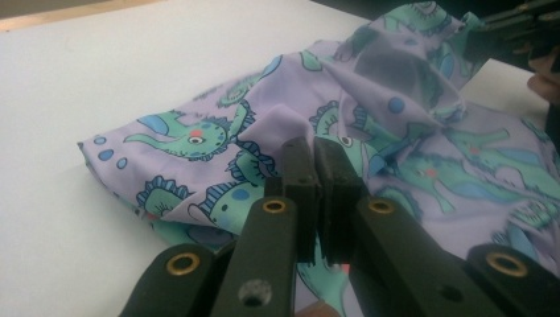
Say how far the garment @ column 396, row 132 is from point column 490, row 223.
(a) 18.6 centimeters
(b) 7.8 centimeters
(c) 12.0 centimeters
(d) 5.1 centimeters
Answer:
(b)
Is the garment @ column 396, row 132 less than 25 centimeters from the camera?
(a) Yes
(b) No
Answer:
(a)
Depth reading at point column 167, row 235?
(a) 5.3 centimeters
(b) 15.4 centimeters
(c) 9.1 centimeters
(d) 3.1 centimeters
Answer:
(b)
